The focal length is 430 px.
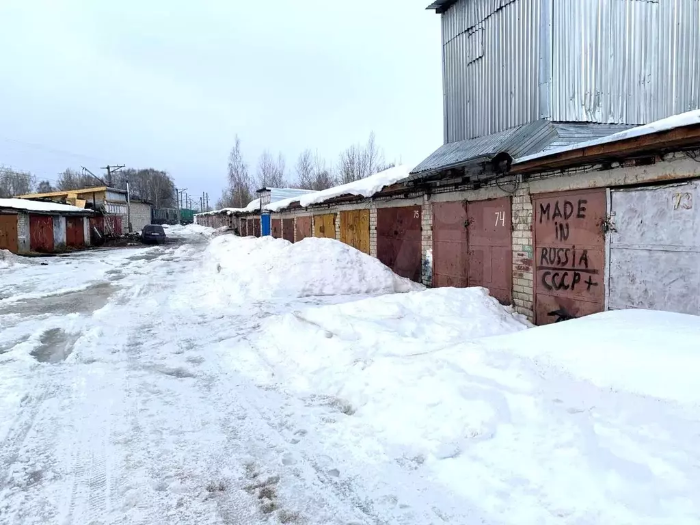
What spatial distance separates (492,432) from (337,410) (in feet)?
4.84

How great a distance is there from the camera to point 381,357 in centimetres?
489

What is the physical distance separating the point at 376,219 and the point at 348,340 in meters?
8.48

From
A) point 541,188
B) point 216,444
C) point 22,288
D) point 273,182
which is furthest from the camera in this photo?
point 273,182

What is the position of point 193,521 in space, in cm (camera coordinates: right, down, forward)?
(-96, 158, 264)

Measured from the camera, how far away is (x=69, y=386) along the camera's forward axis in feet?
15.7

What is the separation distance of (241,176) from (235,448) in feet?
198

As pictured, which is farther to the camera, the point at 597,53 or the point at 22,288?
the point at 22,288

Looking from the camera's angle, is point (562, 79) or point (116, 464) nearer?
point (116, 464)

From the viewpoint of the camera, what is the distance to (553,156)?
6598 millimetres

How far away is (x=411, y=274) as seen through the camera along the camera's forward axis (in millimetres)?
12195

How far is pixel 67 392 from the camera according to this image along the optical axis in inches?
182

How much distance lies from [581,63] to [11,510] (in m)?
10.9

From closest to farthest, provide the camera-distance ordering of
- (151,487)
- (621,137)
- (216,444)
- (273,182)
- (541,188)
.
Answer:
(151,487) → (216,444) → (621,137) → (541,188) → (273,182)

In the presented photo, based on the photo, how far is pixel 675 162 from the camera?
5.42 m

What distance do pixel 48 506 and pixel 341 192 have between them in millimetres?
12191

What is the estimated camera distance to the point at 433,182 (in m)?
10.5

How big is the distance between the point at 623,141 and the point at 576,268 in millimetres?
2255

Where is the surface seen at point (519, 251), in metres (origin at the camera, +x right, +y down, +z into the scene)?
(3.19, -0.20, 8.16)

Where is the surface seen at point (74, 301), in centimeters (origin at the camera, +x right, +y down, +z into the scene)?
(-654, 93, 1025)

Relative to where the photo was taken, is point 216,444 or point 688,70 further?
point 688,70

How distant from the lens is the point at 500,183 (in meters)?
8.55

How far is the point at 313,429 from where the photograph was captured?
3787 mm
